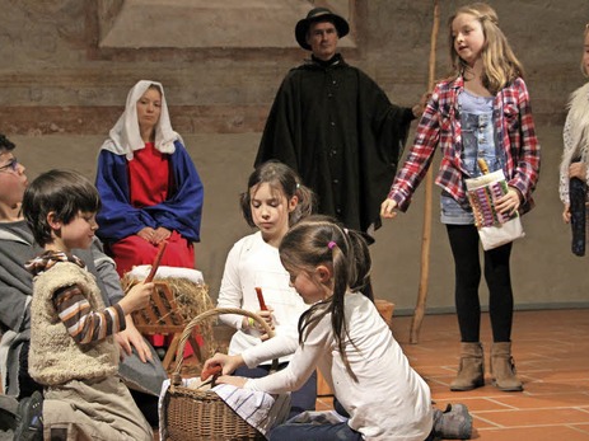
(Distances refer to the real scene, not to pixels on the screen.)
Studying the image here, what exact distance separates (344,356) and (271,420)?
0.37 metres

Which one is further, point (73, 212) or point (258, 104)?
point (258, 104)

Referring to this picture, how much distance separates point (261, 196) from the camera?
4273mm

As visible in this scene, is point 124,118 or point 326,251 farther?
point 124,118

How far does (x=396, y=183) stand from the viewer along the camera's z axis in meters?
5.13

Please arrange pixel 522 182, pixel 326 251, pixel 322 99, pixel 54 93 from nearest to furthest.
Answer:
pixel 326 251 < pixel 522 182 < pixel 322 99 < pixel 54 93

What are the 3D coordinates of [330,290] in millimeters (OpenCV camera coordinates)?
(104, 203, 3268)

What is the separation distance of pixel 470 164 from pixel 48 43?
4.95 metres

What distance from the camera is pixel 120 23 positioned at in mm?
9020

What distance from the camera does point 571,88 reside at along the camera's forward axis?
973 centimetres

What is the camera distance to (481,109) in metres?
4.98

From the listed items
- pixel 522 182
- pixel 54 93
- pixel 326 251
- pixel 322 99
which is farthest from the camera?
pixel 54 93

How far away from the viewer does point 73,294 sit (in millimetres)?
3200

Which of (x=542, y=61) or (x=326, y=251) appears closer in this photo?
(x=326, y=251)

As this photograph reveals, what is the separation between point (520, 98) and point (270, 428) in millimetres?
2211

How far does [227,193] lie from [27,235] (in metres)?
5.38

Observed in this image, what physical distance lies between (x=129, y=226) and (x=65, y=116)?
10.3 ft

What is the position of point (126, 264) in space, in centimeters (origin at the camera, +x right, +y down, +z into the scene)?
(-90, 24, 603)

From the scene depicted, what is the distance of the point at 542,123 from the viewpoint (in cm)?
972

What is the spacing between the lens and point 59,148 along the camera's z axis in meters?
8.97

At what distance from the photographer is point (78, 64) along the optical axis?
29.4 ft

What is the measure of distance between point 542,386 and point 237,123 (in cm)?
475

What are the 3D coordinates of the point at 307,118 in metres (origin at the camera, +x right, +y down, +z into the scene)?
(0.07, -0.54, 5.98)
